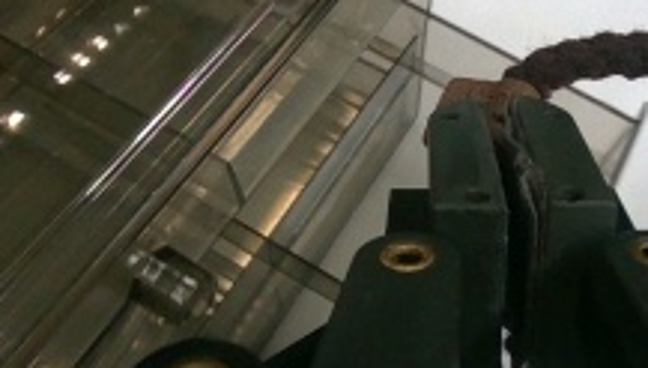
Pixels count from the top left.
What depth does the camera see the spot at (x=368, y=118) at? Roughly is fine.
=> 191 mm
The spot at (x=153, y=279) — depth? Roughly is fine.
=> 119 mm
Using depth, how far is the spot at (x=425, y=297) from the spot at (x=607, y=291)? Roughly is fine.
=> 21 mm
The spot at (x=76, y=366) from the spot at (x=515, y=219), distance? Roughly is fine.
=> 76 mm
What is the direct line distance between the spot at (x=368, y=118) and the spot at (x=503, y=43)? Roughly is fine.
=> 90 mm
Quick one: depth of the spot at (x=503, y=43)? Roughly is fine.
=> 249 mm
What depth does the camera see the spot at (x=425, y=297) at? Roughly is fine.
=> 67 mm
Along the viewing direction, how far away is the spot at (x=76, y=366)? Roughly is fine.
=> 115 mm
